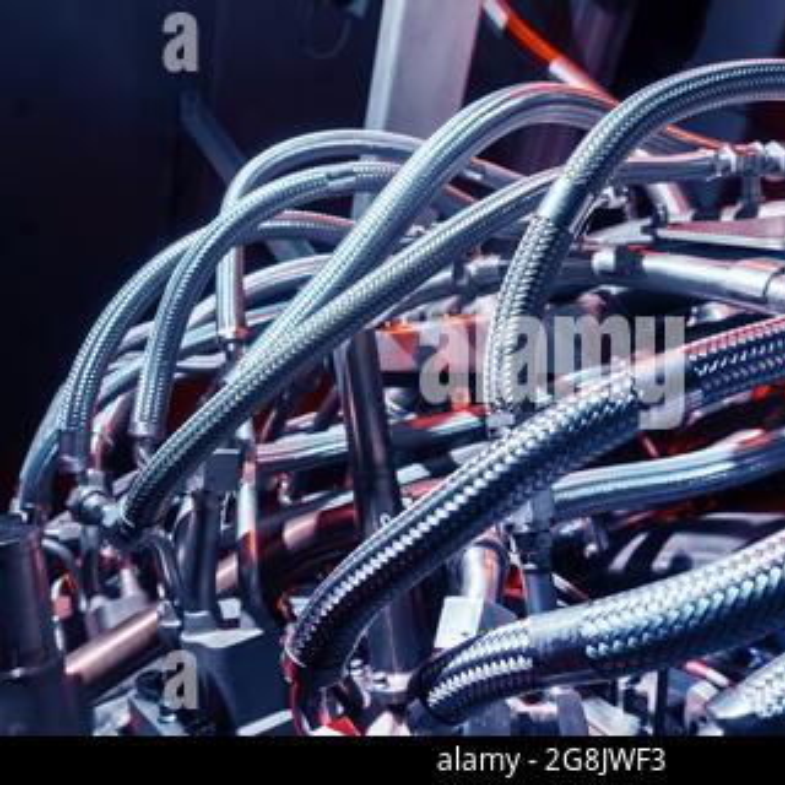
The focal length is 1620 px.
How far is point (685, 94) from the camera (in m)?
1.16
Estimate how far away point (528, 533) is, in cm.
109.2
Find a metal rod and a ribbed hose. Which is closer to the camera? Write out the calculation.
Metal rod: at (376, 496), depth ~ 123.0 cm
Ribbed hose: at (562, 455), depth ~ 93.8 cm
Depths: 93.8 < 123.0
Closer to the camera: ribbed hose
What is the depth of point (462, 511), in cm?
95.2
